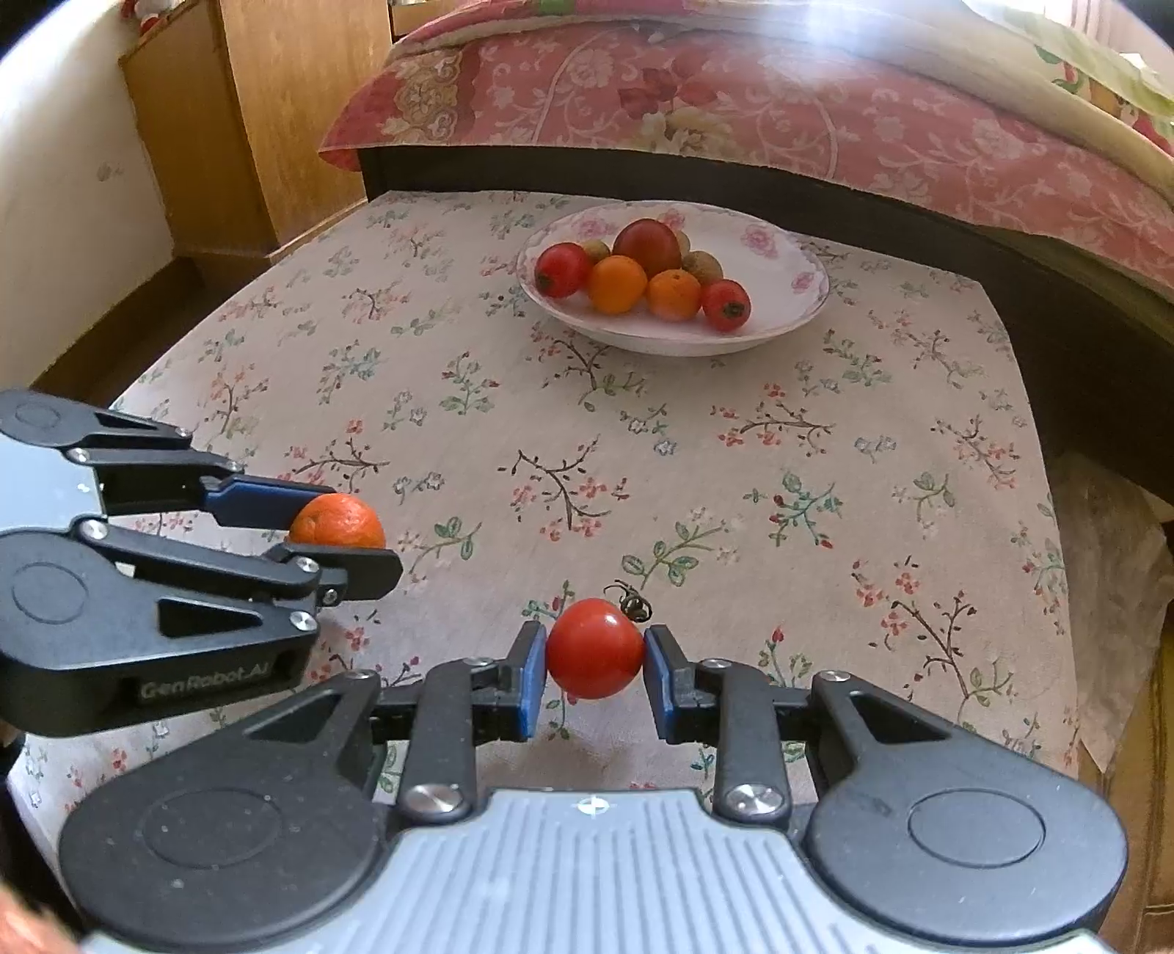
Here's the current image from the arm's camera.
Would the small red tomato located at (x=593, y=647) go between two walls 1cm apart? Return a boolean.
False
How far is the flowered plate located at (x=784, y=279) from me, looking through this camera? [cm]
About 31cm
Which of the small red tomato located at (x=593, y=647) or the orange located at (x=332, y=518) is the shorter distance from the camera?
The small red tomato
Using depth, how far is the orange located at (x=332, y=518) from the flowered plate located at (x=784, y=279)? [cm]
About 29cm
